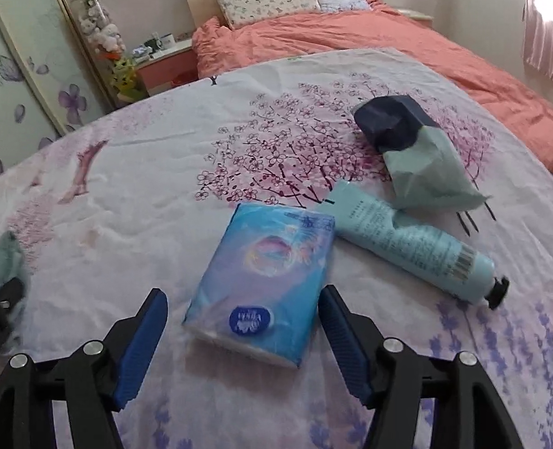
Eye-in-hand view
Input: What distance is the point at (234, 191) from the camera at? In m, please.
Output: 0.179 meters
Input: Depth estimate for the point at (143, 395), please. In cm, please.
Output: 10.5 centimeters
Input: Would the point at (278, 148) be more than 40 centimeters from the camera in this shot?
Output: no
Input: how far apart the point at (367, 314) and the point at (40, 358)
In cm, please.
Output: 19.8 centimeters
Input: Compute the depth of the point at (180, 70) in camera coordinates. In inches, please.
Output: 60.6 inches
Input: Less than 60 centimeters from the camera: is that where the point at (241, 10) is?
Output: no
